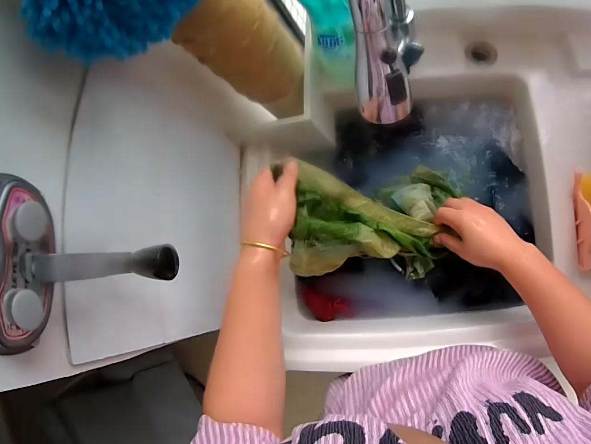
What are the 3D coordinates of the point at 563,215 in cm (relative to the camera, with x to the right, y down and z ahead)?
(40.7, -1.2, 42.8)

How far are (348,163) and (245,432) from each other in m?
0.478

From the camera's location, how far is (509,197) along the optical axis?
0.523m

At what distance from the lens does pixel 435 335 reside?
523 millimetres

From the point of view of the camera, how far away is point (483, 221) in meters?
0.444

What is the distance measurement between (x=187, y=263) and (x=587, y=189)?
1.938ft

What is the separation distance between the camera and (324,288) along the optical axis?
0.611m

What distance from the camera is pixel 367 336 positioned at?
1.810 ft

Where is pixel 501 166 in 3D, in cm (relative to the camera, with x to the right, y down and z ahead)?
(35.2, -10.1, 53.3)

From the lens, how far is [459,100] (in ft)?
1.825

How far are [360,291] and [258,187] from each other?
0.278 metres

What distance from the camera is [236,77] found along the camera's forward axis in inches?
18.50

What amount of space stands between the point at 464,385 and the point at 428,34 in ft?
1.826

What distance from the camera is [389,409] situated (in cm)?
32.7

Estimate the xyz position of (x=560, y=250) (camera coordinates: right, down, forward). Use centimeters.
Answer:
(39.9, 4.3, 42.6)

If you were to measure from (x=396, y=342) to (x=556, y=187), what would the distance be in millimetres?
361

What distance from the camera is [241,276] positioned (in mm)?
405
